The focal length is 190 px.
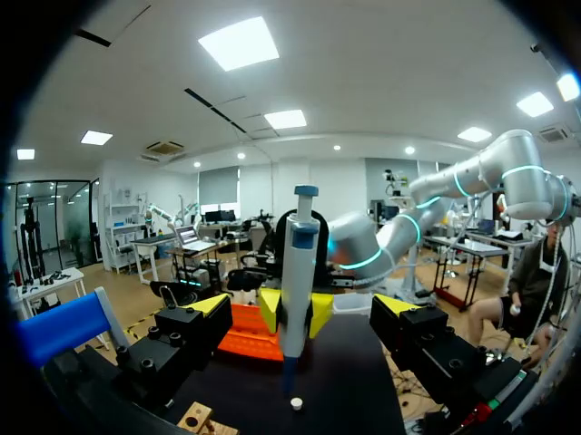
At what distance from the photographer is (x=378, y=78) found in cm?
158.8

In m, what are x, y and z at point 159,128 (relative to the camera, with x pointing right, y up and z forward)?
(-2.320, 1.625, 2.237)

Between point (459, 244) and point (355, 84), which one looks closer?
point (459, 244)

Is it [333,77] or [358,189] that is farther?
[358,189]

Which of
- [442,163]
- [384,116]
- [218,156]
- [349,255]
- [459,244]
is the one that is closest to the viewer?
[349,255]

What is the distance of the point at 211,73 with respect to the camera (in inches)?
54.60

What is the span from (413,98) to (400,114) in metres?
0.578

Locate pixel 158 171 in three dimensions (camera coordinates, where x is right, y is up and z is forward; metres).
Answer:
(-3.908, 1.515, 4.117)

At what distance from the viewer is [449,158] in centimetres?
403.1

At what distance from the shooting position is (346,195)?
514.6cm

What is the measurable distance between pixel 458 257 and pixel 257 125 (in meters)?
4.884

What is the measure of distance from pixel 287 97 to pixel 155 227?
4.580 metres

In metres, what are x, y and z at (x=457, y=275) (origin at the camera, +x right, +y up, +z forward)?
(2.756, -0.850, 2.443)

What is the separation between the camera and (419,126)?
2.667m

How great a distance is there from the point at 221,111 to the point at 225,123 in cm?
47.9

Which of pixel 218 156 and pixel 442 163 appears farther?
pixel 442 163

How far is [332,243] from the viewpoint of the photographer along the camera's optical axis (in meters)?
0.394

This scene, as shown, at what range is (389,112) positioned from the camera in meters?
2.422

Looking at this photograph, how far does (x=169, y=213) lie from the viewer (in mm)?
4632

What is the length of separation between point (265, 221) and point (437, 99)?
124.61 inches

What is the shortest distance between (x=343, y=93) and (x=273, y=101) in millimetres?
957

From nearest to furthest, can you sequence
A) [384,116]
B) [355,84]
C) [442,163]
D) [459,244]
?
[459,244] < [355,84] < [384,116] < [442,163]

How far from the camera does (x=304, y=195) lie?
0.140 metres
